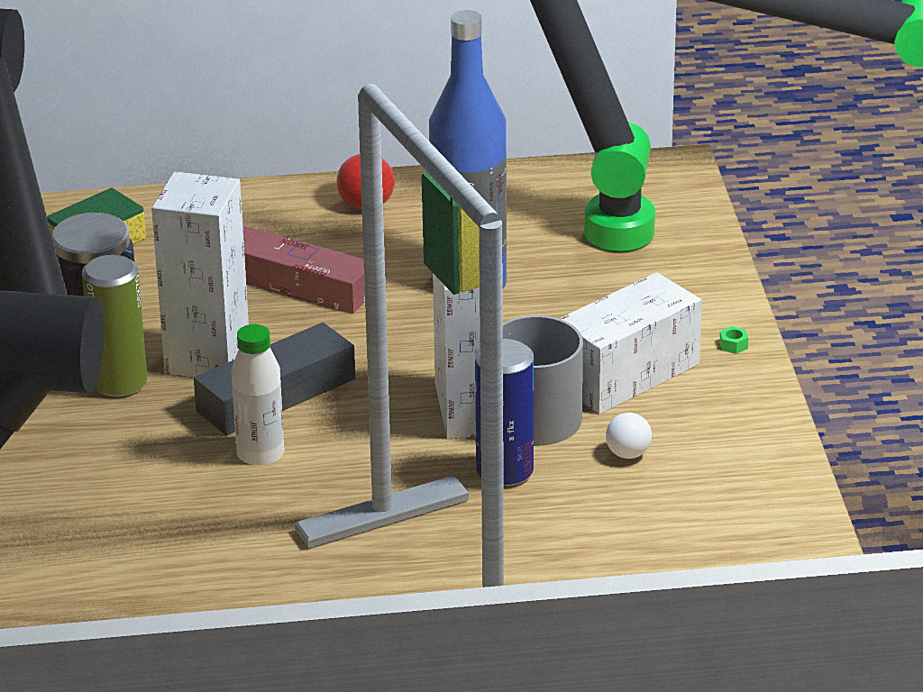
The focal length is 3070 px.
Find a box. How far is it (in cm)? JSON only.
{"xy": [636, 340], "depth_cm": 290.9}
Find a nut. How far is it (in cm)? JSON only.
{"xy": [734, 340], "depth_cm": 299.9}
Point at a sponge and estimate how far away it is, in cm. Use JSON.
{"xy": [449, 240], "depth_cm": 246.1}
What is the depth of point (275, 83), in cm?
353.3
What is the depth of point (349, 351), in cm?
295.3
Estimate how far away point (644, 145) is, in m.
3.129
